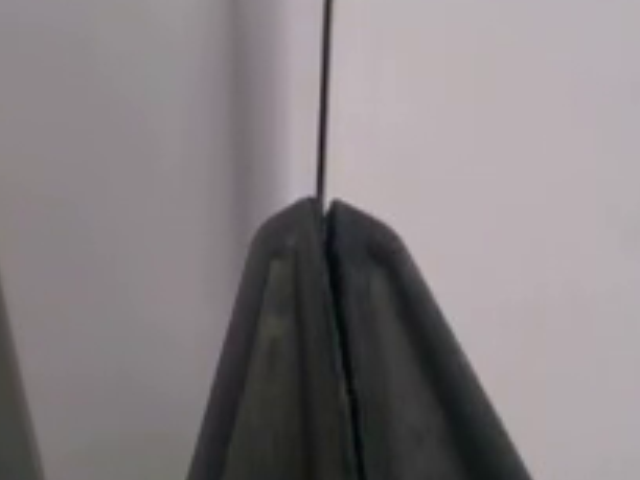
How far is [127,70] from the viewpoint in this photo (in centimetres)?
48.0

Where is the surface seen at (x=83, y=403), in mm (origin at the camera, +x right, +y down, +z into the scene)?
(-143, 98, 602)

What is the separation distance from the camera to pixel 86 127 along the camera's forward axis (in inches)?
19.48

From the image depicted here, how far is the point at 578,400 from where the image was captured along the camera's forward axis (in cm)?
33.0

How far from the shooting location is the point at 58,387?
592mm

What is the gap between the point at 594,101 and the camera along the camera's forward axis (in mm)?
267

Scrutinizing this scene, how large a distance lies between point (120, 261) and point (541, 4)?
1.118 ft

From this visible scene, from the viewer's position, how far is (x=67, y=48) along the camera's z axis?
47.0 cm

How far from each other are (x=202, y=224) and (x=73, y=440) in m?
0.183

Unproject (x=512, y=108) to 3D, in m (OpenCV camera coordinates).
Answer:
(0.048, -0.033, 0.265)

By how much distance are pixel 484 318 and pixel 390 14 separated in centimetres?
10.1

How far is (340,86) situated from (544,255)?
81mm

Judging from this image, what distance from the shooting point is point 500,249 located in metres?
0.290

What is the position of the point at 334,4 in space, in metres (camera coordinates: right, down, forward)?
(0.003, -0.055, 0.246)

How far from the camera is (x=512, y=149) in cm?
27.1

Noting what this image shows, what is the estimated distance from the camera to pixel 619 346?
0.317 metres
